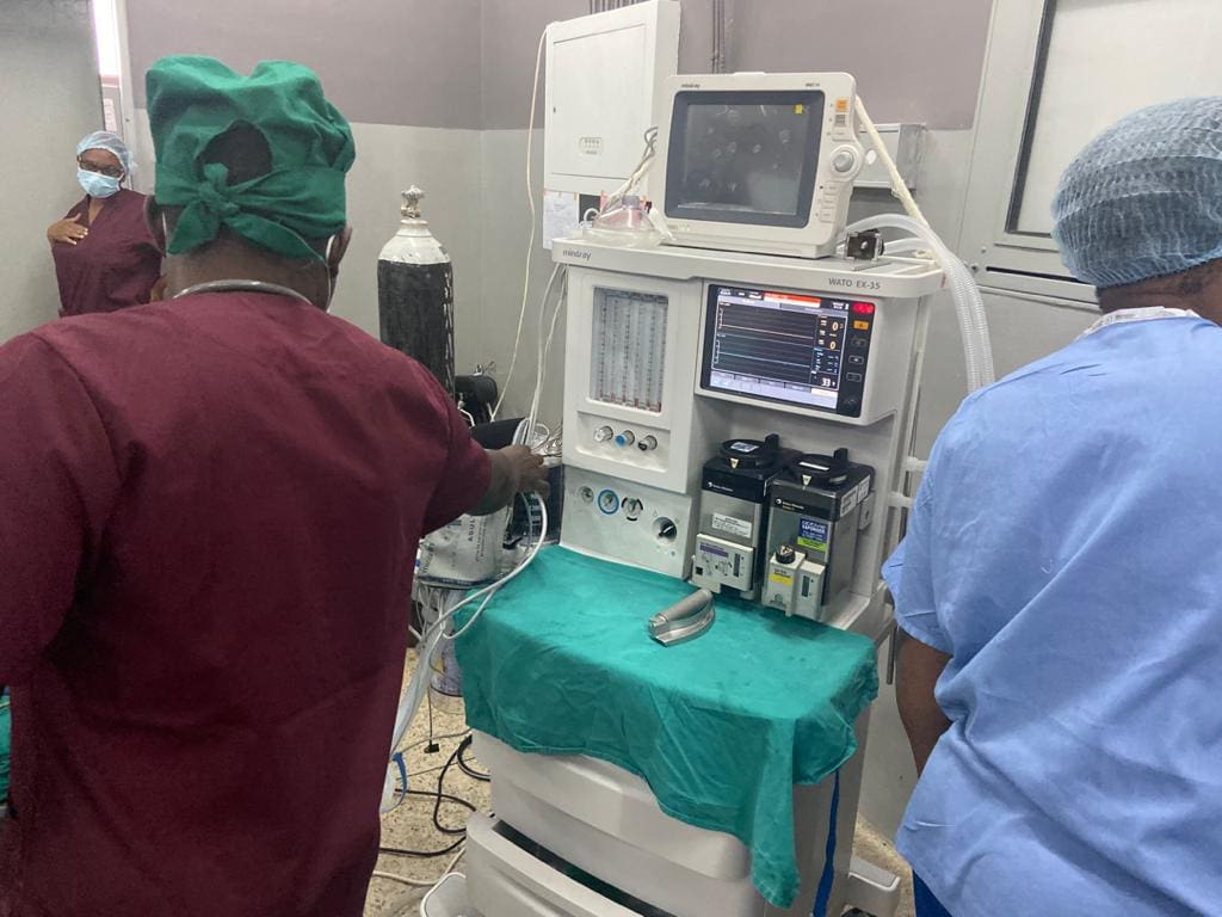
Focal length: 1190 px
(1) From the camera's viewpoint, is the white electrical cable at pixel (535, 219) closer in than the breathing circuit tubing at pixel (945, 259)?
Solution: No
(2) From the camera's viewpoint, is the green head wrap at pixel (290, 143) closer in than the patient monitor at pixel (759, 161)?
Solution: Yes
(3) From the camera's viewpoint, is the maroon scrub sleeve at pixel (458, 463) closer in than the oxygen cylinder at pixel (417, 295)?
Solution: Yes
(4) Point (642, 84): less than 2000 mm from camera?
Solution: No
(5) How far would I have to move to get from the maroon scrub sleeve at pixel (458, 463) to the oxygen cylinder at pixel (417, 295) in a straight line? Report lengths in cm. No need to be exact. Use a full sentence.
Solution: The straight-line distance between the maroon scrub sleeve at pixel (458, 463) and the oxygen cylinder at pixel (417, 295) is 115 cm.
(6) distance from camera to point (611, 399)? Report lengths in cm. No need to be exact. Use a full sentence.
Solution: The camera is separated from point (611, 399) by 208 cm.
